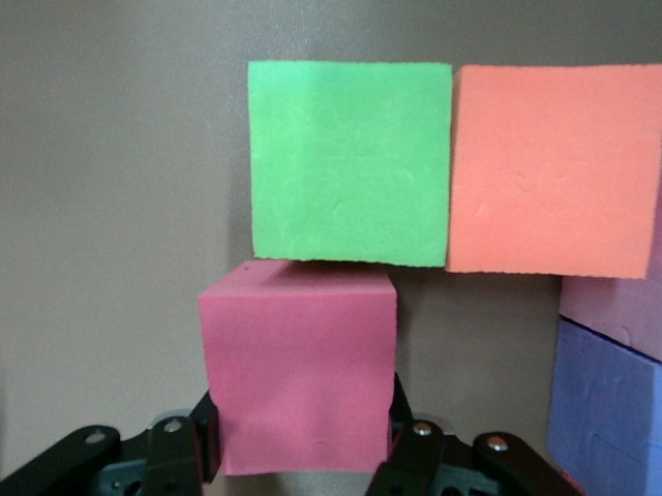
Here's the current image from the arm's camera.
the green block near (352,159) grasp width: 0.058 m
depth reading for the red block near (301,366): 0.120 m
